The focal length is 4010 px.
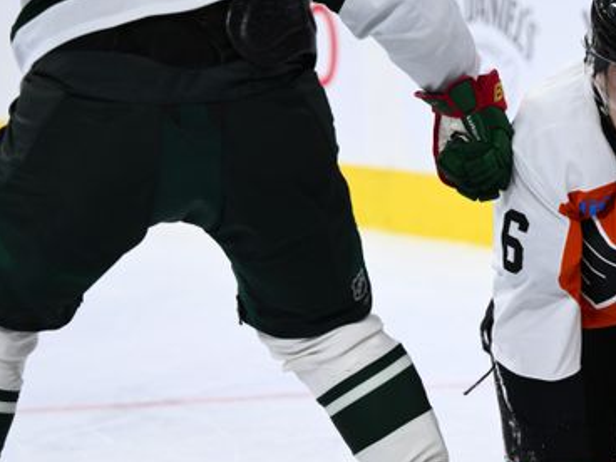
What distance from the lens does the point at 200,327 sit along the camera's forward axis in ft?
32.0

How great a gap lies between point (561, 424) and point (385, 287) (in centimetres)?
549

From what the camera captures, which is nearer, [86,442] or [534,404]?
[534,404]

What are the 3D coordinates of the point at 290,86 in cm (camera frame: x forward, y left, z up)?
(481, 2, 17)

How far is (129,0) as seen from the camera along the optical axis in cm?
462

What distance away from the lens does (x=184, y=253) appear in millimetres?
12153

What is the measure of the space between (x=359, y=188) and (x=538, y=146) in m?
8.04

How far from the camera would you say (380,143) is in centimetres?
1311

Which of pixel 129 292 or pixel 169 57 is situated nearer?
pixel 169 57

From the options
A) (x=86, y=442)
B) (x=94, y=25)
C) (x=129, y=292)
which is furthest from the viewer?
(x=129, y=292)

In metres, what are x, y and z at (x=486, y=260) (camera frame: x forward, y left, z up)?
(11.69, -0.52, -0.09)

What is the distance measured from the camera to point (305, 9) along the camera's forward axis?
479 cm

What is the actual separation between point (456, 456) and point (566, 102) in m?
1.83

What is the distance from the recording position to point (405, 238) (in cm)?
1272

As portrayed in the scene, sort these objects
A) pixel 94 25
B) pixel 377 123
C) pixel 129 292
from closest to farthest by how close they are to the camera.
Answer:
pixel 94 25 → pixel 129 292 → pixel 377 123

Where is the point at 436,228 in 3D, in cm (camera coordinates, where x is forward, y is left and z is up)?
(1265, -40, 1)

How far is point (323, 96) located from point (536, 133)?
0.38m

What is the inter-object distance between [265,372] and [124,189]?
13.0ft

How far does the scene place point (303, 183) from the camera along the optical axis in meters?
4.78

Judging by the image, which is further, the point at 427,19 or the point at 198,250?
the point at 198,250

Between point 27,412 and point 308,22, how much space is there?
3.20 meters

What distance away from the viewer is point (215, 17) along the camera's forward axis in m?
4.68

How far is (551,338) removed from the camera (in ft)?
17.5
